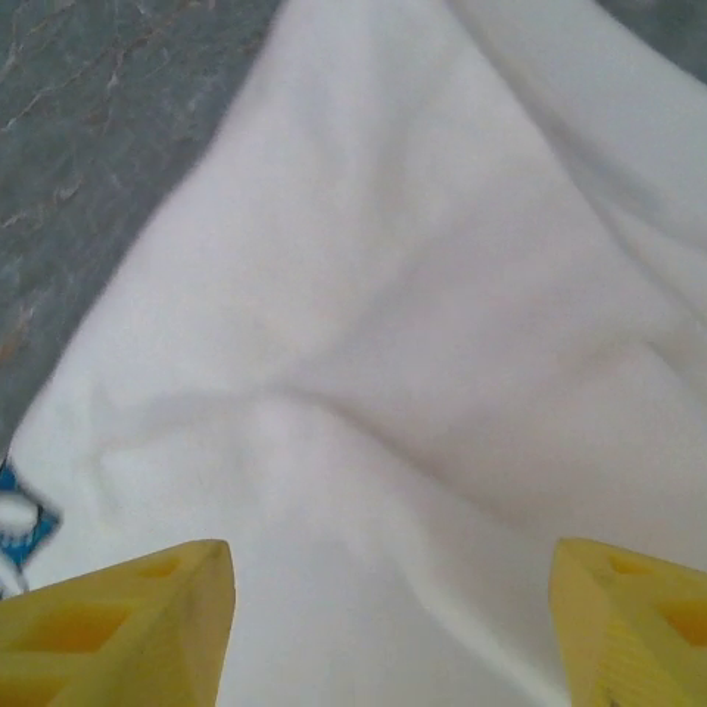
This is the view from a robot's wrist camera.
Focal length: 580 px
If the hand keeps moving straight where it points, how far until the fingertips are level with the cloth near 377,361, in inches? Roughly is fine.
3 inches
